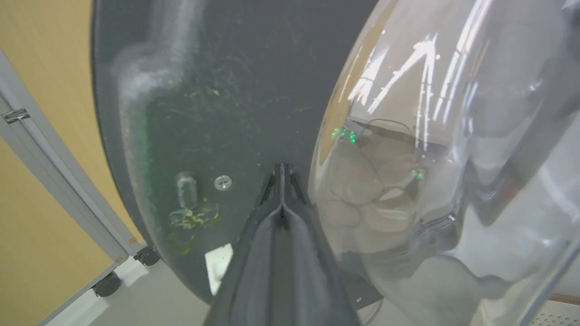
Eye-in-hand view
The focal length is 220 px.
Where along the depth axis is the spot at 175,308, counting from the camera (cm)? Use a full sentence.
From the lens, the spot at 175,308 is about 55.9 centimetres away.
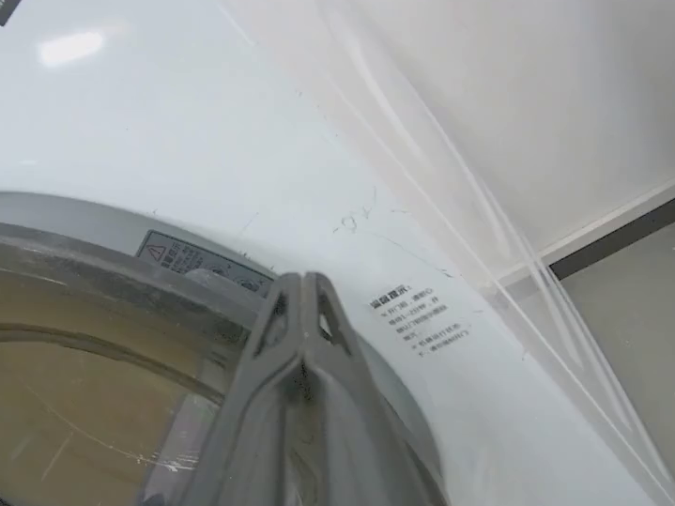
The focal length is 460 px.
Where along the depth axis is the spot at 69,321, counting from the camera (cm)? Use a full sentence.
From the lens, the spot at 69,321 is about 20.3 centimetres away.
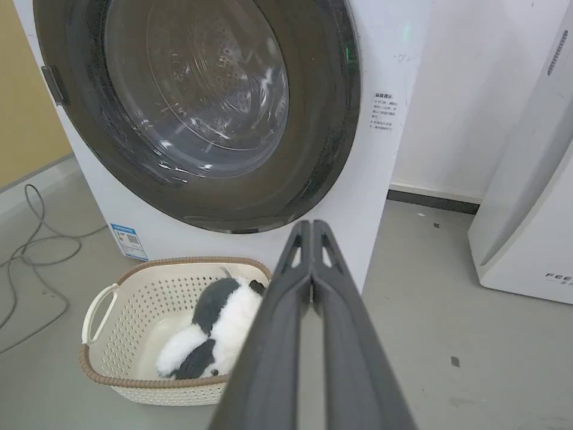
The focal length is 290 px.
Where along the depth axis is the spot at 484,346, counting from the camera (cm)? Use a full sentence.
From the lens, the spot at 484,346 is about 59.5 centimetres away.
